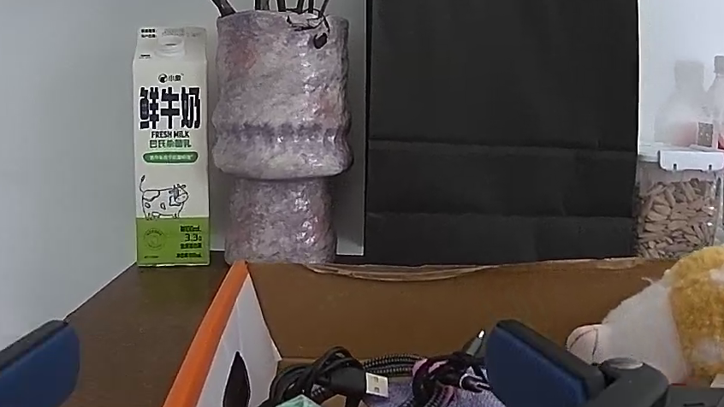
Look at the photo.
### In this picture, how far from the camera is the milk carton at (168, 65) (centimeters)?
Maybe 59.9 cm.

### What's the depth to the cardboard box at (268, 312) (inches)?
It's 15.1 in away.

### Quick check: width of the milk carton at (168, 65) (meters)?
Approximately 0.070 m.

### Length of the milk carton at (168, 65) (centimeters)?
I'd guess 23.3 cm.

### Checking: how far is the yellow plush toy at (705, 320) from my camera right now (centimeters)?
Close to 25.4 cm.

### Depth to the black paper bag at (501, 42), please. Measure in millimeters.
549 mm.

